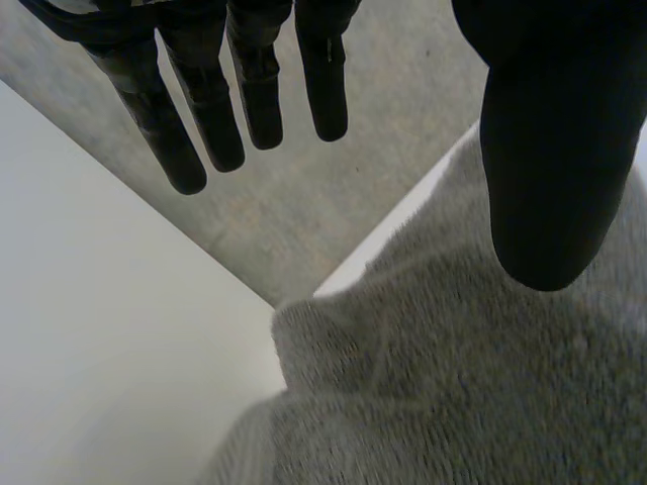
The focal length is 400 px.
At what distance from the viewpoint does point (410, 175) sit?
498 millimetres

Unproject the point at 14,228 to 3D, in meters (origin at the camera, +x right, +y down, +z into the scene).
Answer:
(-0.230, -0.013, 0.291)

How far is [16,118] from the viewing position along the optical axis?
39.6cm

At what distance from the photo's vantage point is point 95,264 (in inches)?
12.67

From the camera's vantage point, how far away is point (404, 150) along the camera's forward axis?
49.0 centimetres

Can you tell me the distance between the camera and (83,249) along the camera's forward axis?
32.3 cm

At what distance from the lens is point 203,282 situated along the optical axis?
0.417 meters

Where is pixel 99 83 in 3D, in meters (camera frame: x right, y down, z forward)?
(-0.254, -0.184, 0.444)

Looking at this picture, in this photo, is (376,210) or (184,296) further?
(376,210)

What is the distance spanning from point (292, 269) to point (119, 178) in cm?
23.4

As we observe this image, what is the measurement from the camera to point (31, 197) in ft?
1.075

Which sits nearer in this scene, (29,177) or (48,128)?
(29,177)

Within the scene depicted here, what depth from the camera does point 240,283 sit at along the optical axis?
481 millimetres

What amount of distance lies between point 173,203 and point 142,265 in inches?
5.52

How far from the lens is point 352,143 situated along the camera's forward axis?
48.3 centimetres

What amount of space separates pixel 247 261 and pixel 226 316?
0.406 feet

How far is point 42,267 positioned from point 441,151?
16.88 inches

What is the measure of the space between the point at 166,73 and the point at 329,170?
0.215m

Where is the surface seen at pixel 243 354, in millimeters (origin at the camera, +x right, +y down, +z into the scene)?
(-74, 99, 363)

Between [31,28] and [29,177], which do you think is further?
[31,28]

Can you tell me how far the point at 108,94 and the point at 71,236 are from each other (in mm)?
210
